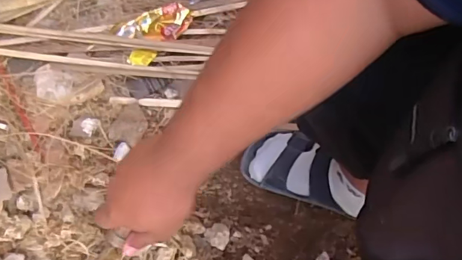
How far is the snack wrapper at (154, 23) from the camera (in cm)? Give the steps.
Endpoints: (116, 35), (190, 11)
True size ~ 14.1 cm
Size in pixels = sqrt((190 - 116)**2 + (35 - 11)**2) = 78 px
Focal length ~ 440 px
Distance from the camera = focal length * true size / size in pixels = 440 * 14.1 / 78 = 79.5 cm
